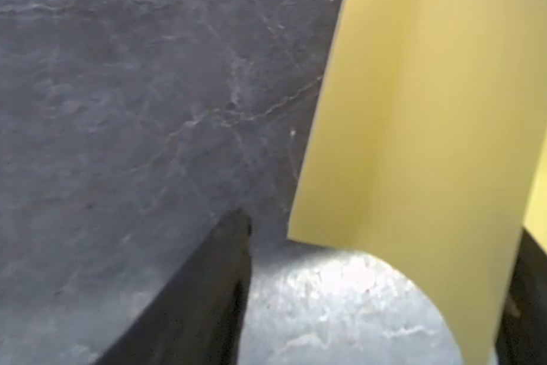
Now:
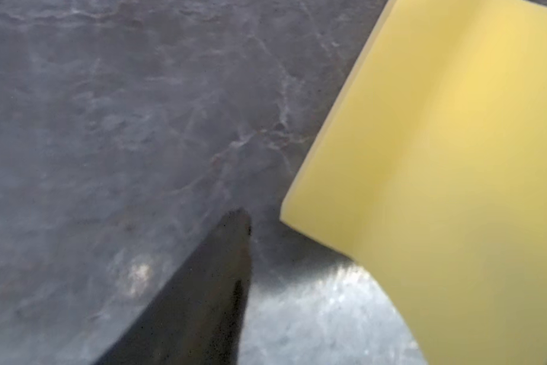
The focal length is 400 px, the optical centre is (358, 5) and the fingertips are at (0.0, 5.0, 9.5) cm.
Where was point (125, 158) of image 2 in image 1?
[84, 140]
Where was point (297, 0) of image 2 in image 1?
out of view
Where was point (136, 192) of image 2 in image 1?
[96, 172]
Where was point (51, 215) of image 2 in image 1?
[16, 196]
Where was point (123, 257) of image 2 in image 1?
[85, 234]
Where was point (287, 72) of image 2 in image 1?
[236, 54]
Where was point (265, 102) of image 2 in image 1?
[216, 83]
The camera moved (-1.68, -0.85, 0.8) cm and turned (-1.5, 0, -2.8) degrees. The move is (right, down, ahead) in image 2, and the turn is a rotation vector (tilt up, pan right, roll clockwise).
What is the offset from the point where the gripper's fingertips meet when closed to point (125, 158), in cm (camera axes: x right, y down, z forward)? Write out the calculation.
Match in image 1: (84, 140)
Lens distortion: small
Without the rotation = (84, 140) rotated by (1.5, 0, 2.8) degrees = (80, 115)
Disparity in x = 80 − 125 = -45 px
Pixels from centre = 80 − 358 = -278 px
Depth = (focal length × move right − pixels from centre × move ahead) / disparity = (400 × (-1.68) − (-278) × 0.8) / (-45) = (-672 − (-222.4)) / (-45) = -449.6 / (-45) = 10.0 cm
Right of the camera ≈ -5.8 cm
Down from the camera ≈ 3.6 cm
Offset = (right, down, depth) − fingertips = (-5.8, 3.6, 10.0) − (0.0, 5.0, 9.5) = (-5.8, -1.4, 0.5) cm
Would closing now pinch that exact spot? no
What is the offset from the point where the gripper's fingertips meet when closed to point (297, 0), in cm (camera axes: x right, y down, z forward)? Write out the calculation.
Match in image 1: out of view, so can't triangulate
Depth by eye ≈ 10.9 cm
Right of the camera = (x − centre x) × depth / focal length = (297 − 358) × 10.9 / 400 = -1.7 cm
Down from the camera = (y − centre y) × depth / focal length = (0 − 5) × 10.9 / 400 = -0.1 cm
Offset = (right, down, depth) − fingertips = (-1.7, -0.1, 10.9) − (0.0, 5.0, 9.5) = (-1.7, -5.1, 1.4) cm
Would closing now pinch that exact spot? no
